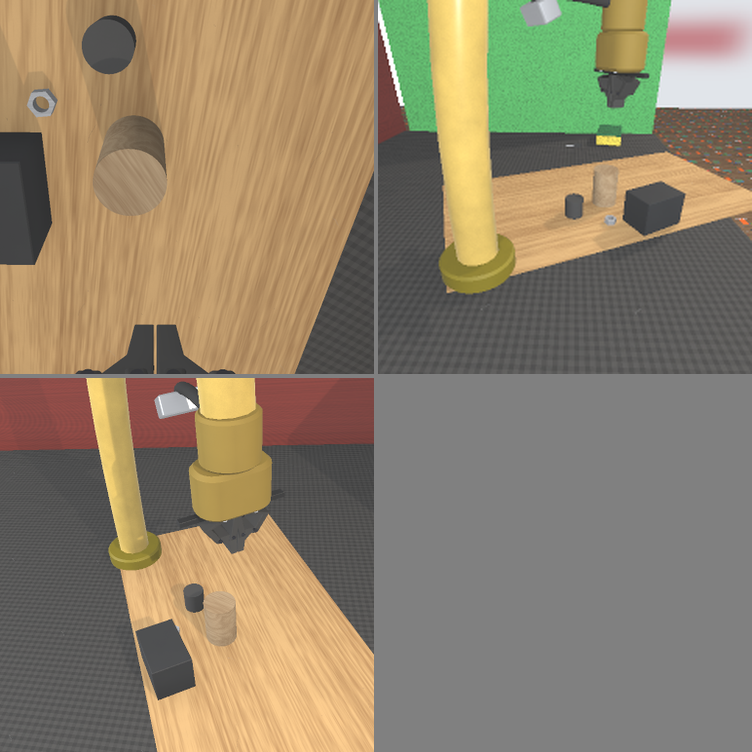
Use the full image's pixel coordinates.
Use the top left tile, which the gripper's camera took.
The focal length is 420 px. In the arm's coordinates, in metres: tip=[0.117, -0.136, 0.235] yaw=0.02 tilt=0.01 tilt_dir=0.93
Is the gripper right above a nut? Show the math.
Nut: at (36, 108)
Going straight down, the gripper lands at: (154, 170)
Offset right in the image ~ -0.076 m
Offset up in the image ~ 0.047 m
Image right, in the arm's axes = (cos(yaw), sin(yaw)) = (cos(0.02), sin(0.02)) = (1.000, 0.020)
Image up, in the arm's axes = (-sin(yaw), cos(yaw)) = (-0.020, 1.000)
Move = offset right * image right + offset up * image up = -0.076 * (1.000, 0.020) + 0.047 * (-0.020, 1.000) = (-0.077, 0.045) m
Target = tip + move = (0.117, -0.136) + (-0.077, 0.045) = (0.040, -0.091) m
Distance to move = sqrt((-0.077)**2 + 0.045**2) = 0.089 m
Lined up (within 0.02 m)? 0.089 >= 0.02, so no
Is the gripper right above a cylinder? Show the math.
Cylinder: at (131, 167)
Going straight down, the gripper lands at: (154, 170)
Offset right in the image ~ -0.012 m
Offset up in the image ~ 0.030 m
Image right, in the arm's axes = (cos(yaw), sin(yaw)) = (cos(0.02), sin(0.02)) = (1.000, 0.020)
Image up, in the arm's axes = (-sin(yaw), cos(yaw)) = (-0.020, 1.000)
Move = offset right * image right + offset up * image up = -0.012 * (1.000, 0.020) + 0.030 * (-0.020, 1.000) = (-0.013, 0.030) m
Target = tip + move = (0.117, -0.136) + (-0.013, 0.030) = (0.104, -0.106) m
Distance to move = sqrt((-0.013)**2 + 0.030**2) = 0.033 m
Lined up (within 0.02 m)? 0.033 >= 0.02, so no
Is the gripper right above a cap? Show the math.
Cap: at (109, 44)
Going straight down, the gripper lands at: (154, 170)
Offset right in the image ~ -0.024 m
Offset up in the image ~ 0.090 m
Image right, in the arm's axes = (cos(yaw), sin(yaw)) = (cos(0.02), sin(0.02)) = (1.000, 0.020)
Image up, in the arm's axes = (-sin(yaw), cos(yaw)) = (-0.020, 1.000)
Move = offset right * image right + offset up * image up = -0.024 * (1.000, 0.020) + 0.090 * (-0.020, 1.000) = (-0.026, 0.090) m
Target = tip + move = (0.117, -0.136) + (-0.026, 0.090) = (0.091, -0.046) m
Distance to move = sqrt((-0.026)**2 + 0.090**2) = 0.094 m
Lined up (within 0.02 m)? 0.094 >= 0.02, so no
